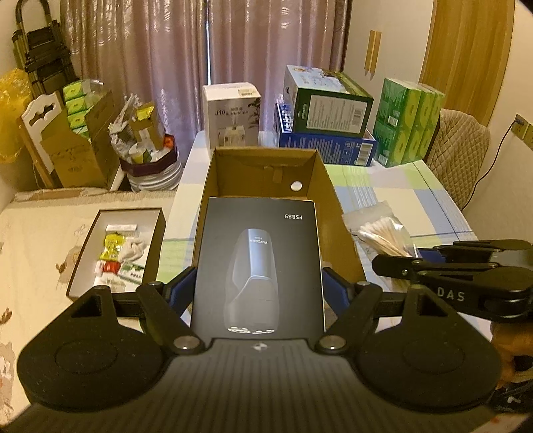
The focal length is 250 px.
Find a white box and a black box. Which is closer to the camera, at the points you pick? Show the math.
White box: at (232, 106), depth ~ 56.5 cm
Black box: at (260, 275), depth ~ 14.1 cm
Comparison: 14.1 < 56.5
Closer: black box
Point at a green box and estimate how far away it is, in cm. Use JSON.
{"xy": [400, 97], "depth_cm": 55.3}
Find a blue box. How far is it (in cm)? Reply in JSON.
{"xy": [346, 151], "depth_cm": 65.3}
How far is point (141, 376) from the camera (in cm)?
4.3
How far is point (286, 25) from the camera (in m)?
1.184
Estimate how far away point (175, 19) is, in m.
1.100
